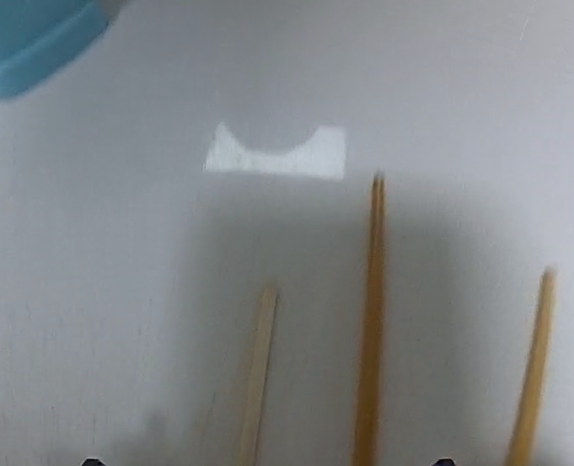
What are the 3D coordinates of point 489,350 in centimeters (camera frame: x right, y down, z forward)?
(6.8, 3.7, 16.1)

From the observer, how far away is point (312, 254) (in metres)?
0.181

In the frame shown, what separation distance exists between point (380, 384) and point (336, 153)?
3.66 inches

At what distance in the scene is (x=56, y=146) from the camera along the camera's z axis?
21.6 cm

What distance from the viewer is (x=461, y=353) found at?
0.527 feet

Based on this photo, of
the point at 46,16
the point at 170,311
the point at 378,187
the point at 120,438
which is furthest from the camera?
the point at 46,16

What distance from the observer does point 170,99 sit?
225mm

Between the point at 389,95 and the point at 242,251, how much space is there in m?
0.099

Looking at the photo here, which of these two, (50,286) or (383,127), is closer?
(50,286)

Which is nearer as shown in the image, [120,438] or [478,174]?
[120,438]

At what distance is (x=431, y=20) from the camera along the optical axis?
0.253m

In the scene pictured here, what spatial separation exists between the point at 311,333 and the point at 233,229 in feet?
0.159

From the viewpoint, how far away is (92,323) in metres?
0.170

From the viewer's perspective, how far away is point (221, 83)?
229 millimetres

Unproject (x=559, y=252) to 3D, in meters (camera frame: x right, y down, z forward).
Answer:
(0.104, 0.003, 0.180)

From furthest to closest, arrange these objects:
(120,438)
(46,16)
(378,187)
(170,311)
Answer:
(46,16)
(378,187)
(170,311)
(120,438)

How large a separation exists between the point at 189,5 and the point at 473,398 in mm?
240

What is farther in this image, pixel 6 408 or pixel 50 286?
pixel 50 286

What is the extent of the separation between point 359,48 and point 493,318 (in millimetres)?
143

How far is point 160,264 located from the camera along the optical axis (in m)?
0.181

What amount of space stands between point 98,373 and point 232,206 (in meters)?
0.077

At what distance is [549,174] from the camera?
199 mm

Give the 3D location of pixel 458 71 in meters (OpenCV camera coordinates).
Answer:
(0.081, -0.080, 0.232)
